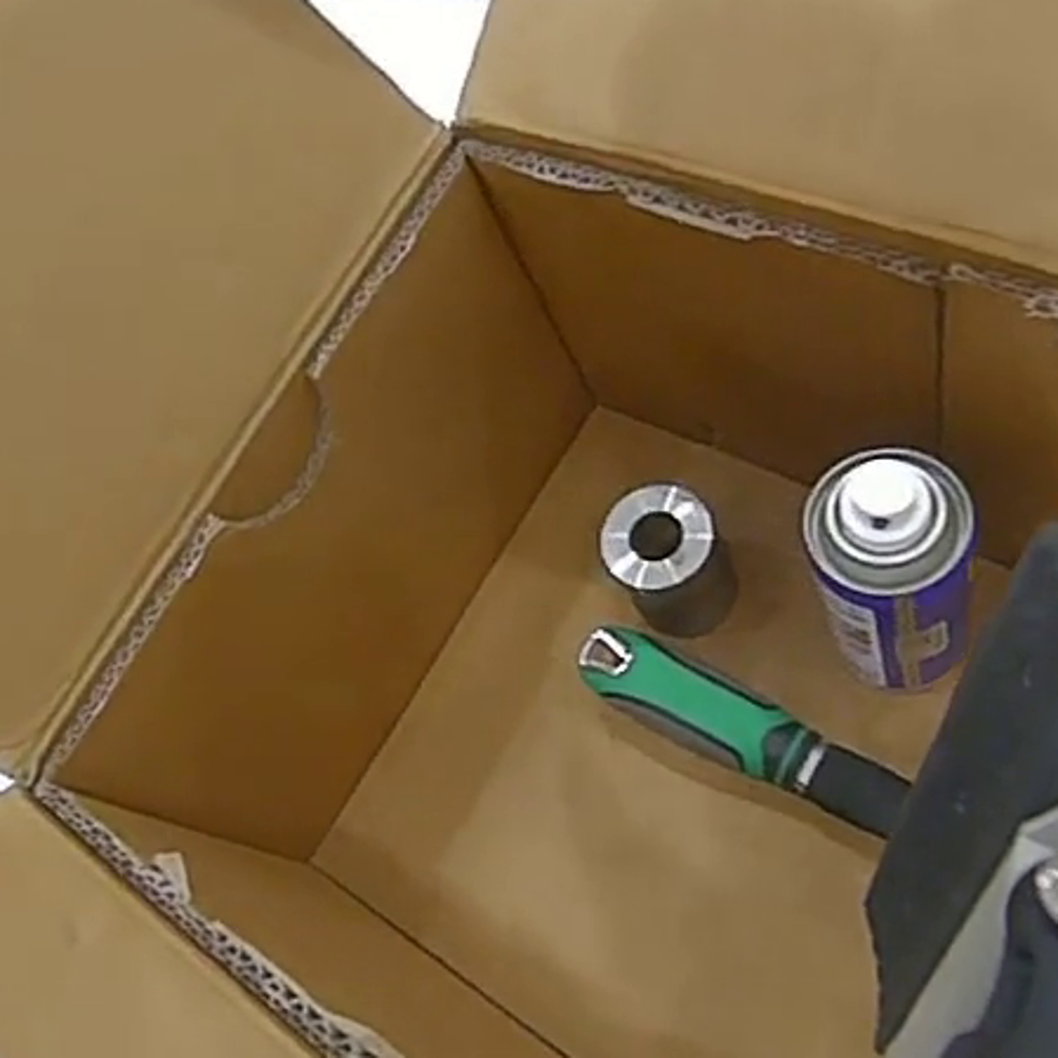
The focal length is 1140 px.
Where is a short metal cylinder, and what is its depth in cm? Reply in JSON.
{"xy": [675, 547], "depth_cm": 39.5}
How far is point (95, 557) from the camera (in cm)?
31.0
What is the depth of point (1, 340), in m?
0.296
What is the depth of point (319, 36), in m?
0.331
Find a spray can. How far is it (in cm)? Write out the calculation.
Pixel: (887, 573)
Edge pixels: (811, 570), (971, 570)
Apparent size = 971 - 811 = 160 px
Real size: about 4.3 cm
Distance = focal length * real size / apparent size = 1140 * 4.3 / 160 = 30.6 cm
